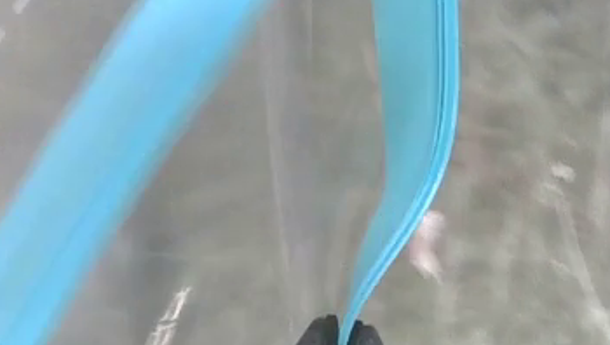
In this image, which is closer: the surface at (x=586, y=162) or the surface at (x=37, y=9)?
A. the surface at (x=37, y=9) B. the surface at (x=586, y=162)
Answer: A
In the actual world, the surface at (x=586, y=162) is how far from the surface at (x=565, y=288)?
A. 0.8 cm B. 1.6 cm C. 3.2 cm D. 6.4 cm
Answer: D
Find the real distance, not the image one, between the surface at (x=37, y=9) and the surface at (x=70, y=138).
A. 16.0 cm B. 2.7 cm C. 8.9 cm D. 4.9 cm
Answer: D
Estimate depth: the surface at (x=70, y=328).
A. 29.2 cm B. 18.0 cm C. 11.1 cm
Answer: A
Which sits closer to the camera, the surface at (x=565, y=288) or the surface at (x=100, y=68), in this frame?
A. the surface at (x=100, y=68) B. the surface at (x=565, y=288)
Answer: A
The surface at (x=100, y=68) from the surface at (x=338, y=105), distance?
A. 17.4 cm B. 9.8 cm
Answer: B
